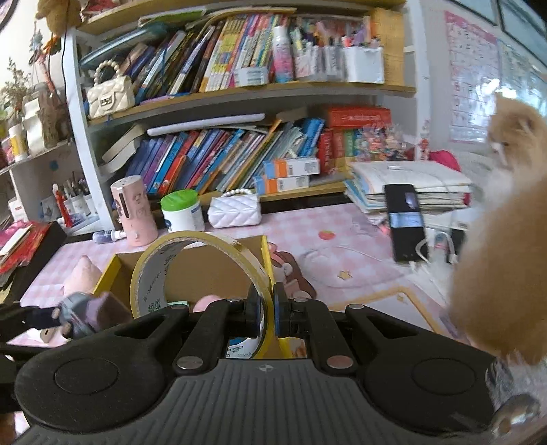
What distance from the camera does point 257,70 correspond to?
0.509m

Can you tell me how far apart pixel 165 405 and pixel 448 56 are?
1360 millimetres

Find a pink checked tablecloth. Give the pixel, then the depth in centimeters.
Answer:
(342, 233), 55.3 centimeters

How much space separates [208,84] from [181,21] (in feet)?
0.641

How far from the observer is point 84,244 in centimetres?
62.4

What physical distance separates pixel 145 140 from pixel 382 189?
1.997ft

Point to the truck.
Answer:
(79, 312)

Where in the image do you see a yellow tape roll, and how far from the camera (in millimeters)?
(191, 261), 361 millimeters

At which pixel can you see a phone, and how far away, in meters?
(406,222), 0.435 meters

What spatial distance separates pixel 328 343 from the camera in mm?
64

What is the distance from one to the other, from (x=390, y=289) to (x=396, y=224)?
0.421ft

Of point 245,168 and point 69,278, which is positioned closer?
point 69,278

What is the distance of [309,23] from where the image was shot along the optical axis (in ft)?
1.679

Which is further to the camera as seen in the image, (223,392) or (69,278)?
(69,278)

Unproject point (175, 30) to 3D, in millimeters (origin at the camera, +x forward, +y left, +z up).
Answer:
(482, 226, 502)

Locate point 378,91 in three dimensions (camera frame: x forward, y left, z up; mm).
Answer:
(601, -326, 384)

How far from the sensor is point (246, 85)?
0.528 m

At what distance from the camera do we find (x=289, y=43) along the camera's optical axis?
1.697ft

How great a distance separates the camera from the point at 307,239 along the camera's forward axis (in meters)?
0.545

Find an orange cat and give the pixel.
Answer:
(506,240)

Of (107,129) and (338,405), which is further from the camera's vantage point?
(107,129)

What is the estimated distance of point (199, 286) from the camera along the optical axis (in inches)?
15.11
